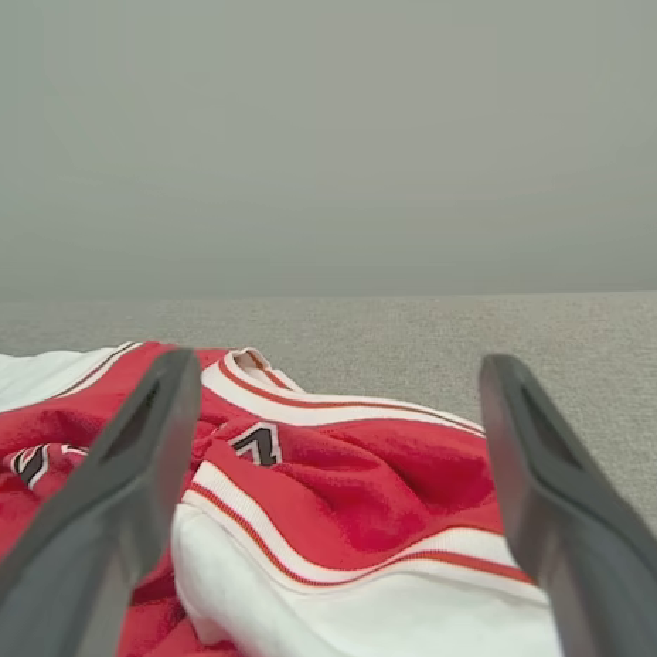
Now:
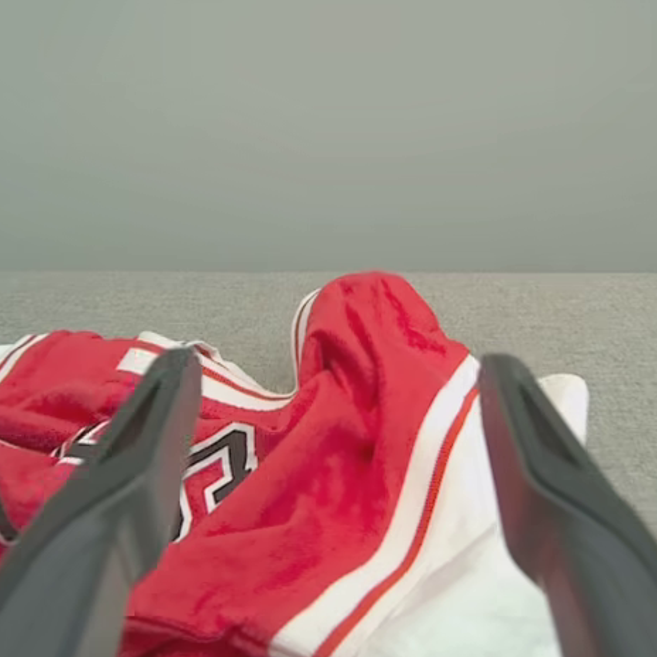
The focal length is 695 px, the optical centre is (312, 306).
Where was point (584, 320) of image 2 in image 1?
[648, 324]
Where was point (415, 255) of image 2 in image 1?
[488, 284]
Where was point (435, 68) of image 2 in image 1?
[503, 119]
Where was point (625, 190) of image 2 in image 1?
out of view
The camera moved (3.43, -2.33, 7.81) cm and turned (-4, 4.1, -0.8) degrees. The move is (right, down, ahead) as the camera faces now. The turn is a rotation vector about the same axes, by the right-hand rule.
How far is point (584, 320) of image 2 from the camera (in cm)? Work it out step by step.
Same point in image 1: (648, 324)
Lens distortion: small
With the camera's turn undone = (648, 324) rotated by (4, -4.1, 0.8) degrees = (589, 280)
Parallax in y = 280 - 320 = -40 px
Pixels from centre = 280 - 306 = -26 px
Depth = (focal length × move down - pixels from centre × move ahead) / parallax = (695 × (-2.33) - (-26) × 7.81) / (-40) = (-1619.35 - (-203.06)) / (-40) = -1416.29 / (-40) = 35.4 cm
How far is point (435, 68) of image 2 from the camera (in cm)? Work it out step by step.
Same point in image 1: (503, 119)
Lens distortion: small
With the camera's turn undone = (503, 119) rotated by (4, -4.1, 0.8) degrees = (457, 72)
Parallax in x = 457 - 435 = 22 px
Pixels from centre = 457 - 312 = 145 px
Depth = (focal length × move right - pixels from centre × move ahead) / parallax = (695 × 3.43 - 145 × 7.81) / 22 = (2383.85 - 1132.45) / 22 = 1251.4 / 22 = 56.9 cm
